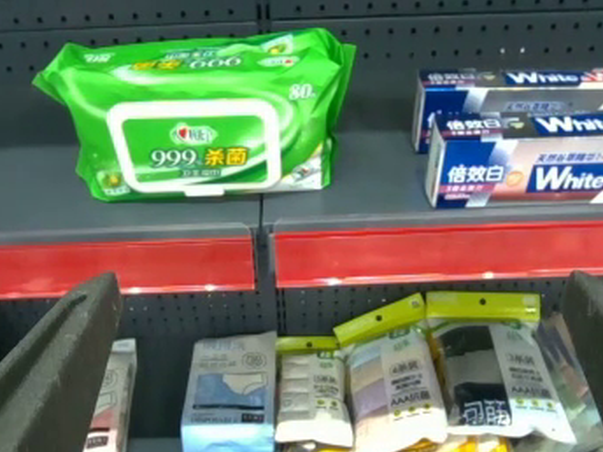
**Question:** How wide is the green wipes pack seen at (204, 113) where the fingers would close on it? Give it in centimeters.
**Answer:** 10.8 centimeters

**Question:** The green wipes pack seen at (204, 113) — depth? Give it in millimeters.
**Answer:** 387 millimeters

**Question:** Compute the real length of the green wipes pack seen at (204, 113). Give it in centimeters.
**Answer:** 18.3 centimeters

